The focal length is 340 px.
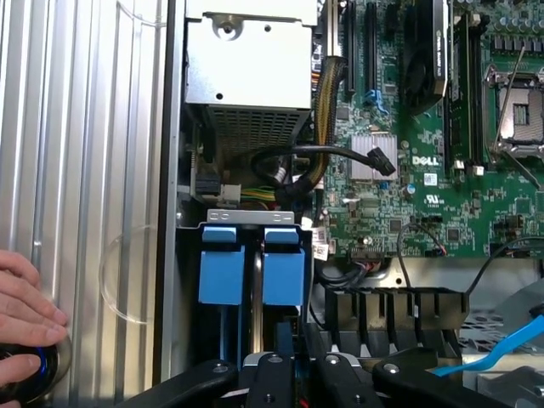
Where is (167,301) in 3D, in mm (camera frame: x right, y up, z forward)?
(-47, -42, 151)

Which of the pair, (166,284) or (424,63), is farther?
(424,63)

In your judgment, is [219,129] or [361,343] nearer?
[219,129]

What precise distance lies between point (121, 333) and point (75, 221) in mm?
116

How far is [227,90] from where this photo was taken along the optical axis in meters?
0.164

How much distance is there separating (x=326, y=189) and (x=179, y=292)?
18.6 cm

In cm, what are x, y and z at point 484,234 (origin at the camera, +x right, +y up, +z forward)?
(20.9, -2.6, 32.4)

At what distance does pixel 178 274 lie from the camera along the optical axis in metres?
0.163

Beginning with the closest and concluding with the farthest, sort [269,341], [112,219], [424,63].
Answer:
1. [269,341]
2. [424,63]
3. [112,219]

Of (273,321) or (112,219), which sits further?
(112,219)

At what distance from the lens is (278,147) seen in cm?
23.4

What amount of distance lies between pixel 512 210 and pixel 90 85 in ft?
1.434

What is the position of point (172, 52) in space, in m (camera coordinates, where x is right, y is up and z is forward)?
(-0.047, 0.075, 0.160)

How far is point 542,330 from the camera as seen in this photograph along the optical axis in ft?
0.666

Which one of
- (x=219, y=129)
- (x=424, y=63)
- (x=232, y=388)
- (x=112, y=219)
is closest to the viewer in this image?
(x=232, y=388)

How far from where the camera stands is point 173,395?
0.291 feet

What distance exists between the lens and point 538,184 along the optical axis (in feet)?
0.926

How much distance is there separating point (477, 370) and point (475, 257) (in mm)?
158

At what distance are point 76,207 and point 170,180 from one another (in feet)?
0.715

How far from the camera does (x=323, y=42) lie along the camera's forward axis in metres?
0.315

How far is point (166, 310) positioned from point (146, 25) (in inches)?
12.11

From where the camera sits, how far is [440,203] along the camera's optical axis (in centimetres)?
32.2

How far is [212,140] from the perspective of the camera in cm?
20.0
